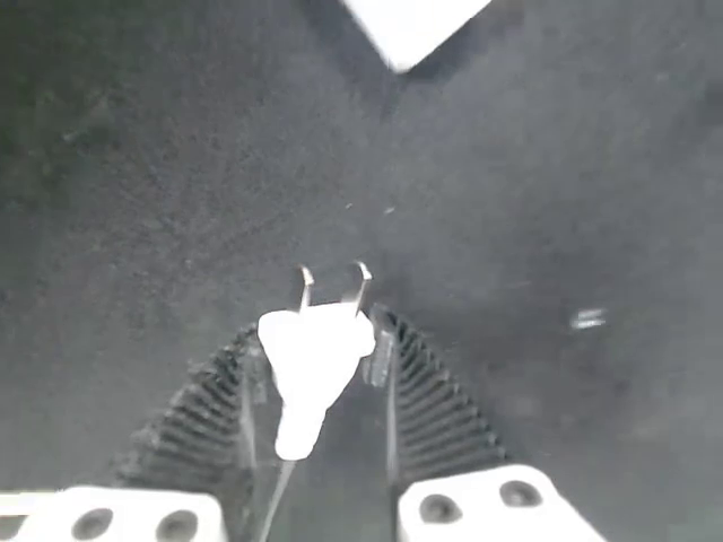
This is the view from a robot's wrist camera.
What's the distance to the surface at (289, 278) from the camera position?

137 mm

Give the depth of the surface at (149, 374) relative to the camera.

139 mm

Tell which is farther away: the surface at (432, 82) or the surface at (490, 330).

the surface at (490, 330)

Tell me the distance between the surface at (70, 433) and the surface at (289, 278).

74 mm

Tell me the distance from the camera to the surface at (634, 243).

146 mm

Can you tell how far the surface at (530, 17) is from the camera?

126 mm

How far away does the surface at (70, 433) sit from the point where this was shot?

141 mm

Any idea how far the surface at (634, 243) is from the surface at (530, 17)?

69 mm

